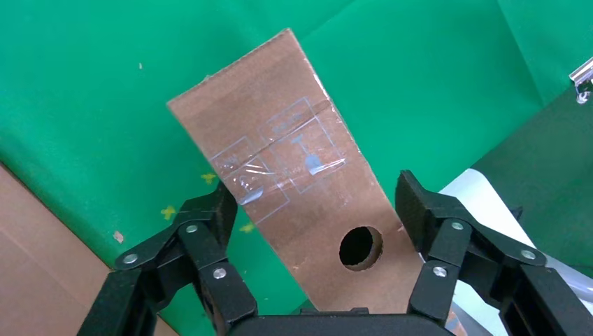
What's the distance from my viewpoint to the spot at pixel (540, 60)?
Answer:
44.0 centimeters
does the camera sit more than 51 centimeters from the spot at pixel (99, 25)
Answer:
no
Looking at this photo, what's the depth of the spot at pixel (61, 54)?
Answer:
29.2 centimeters
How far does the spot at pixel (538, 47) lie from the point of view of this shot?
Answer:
43.5 centimeters
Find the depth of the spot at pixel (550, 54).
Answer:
44.2 centimeters
